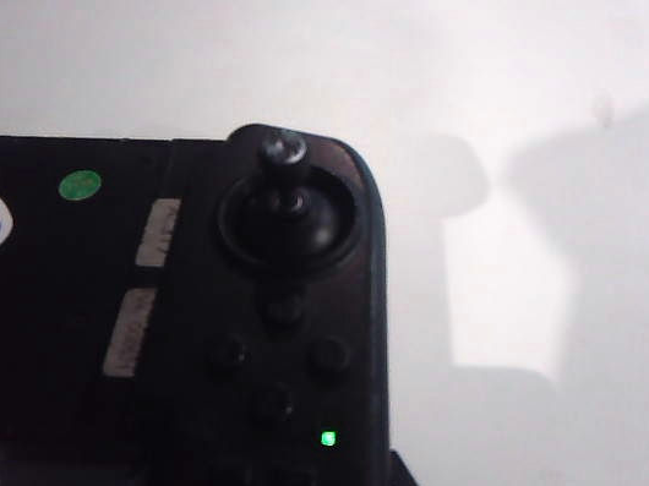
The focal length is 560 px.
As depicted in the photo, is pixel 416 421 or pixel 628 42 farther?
pixel 628 42

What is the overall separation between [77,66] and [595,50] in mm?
190

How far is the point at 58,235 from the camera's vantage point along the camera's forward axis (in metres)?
0.12

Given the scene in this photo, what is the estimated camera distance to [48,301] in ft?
0.37

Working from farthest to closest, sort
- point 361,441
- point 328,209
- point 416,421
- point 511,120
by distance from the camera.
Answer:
point 511,120 → point 416,421 → point 328,209 → point 361,441

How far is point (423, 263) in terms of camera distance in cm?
15.4

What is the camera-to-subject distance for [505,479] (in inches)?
4.81

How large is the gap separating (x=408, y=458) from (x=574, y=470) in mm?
36

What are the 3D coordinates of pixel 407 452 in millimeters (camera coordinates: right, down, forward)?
(18, 47, 125)

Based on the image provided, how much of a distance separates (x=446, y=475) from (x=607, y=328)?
5.8cm

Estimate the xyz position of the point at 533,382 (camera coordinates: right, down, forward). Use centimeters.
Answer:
(5.0, 3.4, 13.5)

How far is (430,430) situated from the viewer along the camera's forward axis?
0.420ft

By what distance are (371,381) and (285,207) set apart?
0.115 ft

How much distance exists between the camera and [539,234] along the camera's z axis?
0.16 m

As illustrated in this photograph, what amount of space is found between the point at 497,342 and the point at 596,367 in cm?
2.4

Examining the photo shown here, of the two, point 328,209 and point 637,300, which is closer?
point 328,209

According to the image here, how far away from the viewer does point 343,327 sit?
9.5 centimetres

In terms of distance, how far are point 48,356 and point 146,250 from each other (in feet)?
0.09

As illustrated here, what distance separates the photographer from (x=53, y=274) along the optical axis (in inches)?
4.60

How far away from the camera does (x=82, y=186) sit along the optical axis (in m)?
0.13

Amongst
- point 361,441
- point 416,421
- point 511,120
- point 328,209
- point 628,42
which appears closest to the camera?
point 361,441

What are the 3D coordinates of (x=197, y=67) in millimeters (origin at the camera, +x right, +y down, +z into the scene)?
(-46, -64, 203)

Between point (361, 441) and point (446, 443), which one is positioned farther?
point (446, 443)
